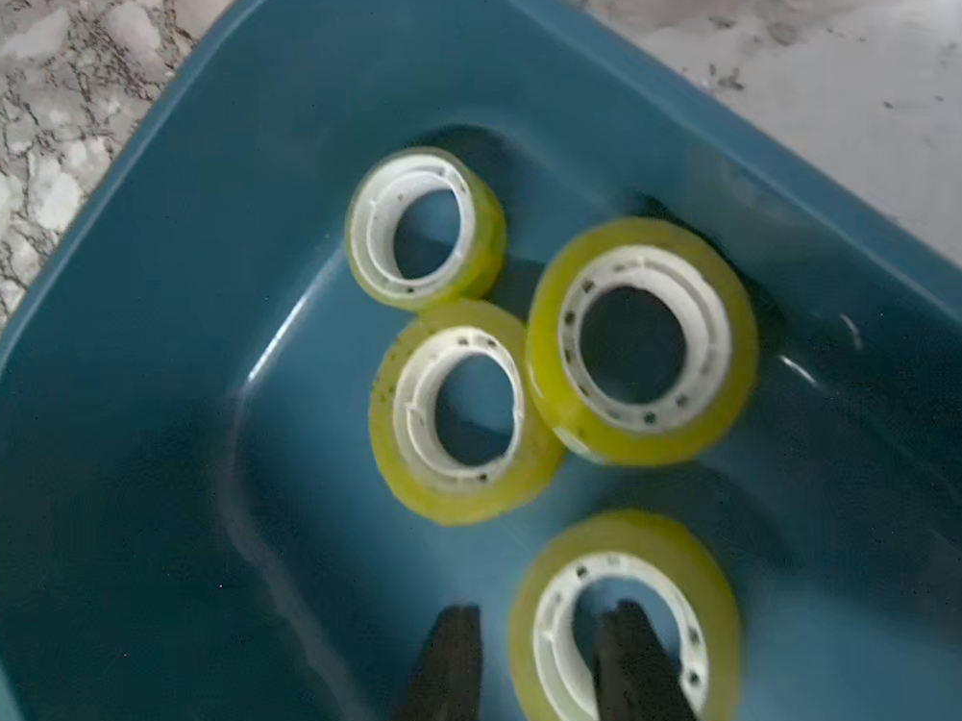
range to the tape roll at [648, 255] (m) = 0.13
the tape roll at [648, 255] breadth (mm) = 45
